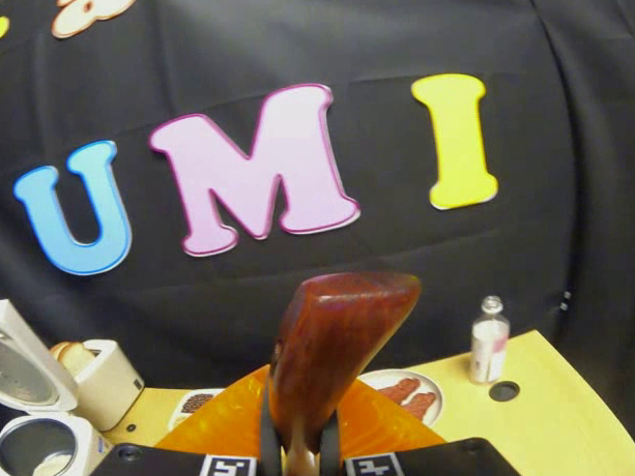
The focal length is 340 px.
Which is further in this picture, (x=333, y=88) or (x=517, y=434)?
(x=333, y=88)

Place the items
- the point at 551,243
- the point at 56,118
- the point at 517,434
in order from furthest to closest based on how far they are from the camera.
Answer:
1. the point at 551,243
2. the point at 56,118
3. the point at 517,434

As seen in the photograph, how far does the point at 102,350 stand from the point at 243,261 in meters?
0.400

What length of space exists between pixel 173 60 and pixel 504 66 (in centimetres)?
73.7

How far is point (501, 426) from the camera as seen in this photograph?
0.390m

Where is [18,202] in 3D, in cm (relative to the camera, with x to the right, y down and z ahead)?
(-74.4, -8.8, 57.5)

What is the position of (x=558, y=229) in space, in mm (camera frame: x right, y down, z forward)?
(642, -15, 714)

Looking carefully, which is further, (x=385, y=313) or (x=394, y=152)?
(x=394, y=152)

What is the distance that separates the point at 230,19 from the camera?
522 mm

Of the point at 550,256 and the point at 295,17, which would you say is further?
the point at 550,256

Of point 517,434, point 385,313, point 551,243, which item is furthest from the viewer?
point 551,243

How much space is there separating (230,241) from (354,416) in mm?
587

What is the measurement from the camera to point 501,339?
0.463 m

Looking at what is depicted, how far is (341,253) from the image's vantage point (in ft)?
2.205

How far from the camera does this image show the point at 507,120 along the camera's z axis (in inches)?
24.66

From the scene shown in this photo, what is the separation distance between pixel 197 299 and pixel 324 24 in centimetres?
71.4

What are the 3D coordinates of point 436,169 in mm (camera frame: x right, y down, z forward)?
(247, -157, 644)

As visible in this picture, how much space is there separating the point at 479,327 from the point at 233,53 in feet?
2.366

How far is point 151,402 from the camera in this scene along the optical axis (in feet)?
2.017

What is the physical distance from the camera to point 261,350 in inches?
28.74

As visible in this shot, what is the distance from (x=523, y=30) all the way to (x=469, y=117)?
36.9 centimetres

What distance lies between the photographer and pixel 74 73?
19.96 inches

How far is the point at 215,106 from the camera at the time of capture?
0.570 m
